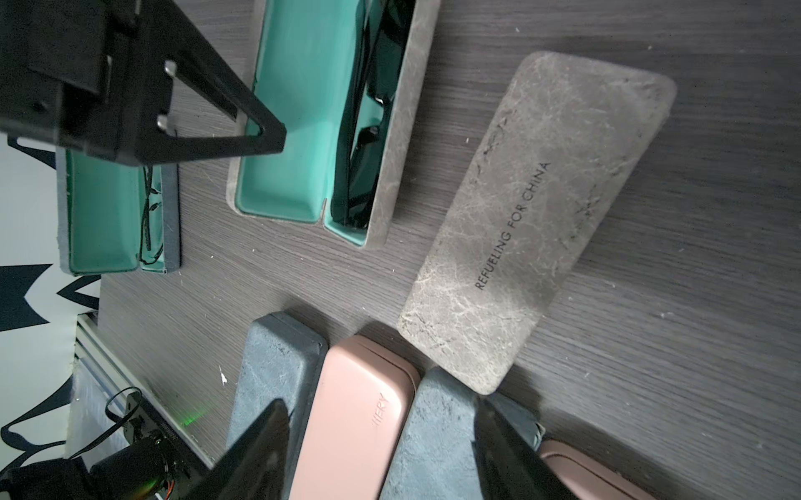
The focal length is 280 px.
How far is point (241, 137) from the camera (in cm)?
15.2
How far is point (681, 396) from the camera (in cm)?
14.0
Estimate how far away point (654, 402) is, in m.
0.145
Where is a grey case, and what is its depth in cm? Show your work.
Location: (582, 111)
Endpoints: (468, 169), (586, 243)
Apparent span = sqrt((586 - 468)^2 + (243 - 169)^2) = 139 px
Actual span: about 6.5 cm
Depth = focal length * actual span / apparent span = 280 * 6.5 / 139 = 13.1 cm
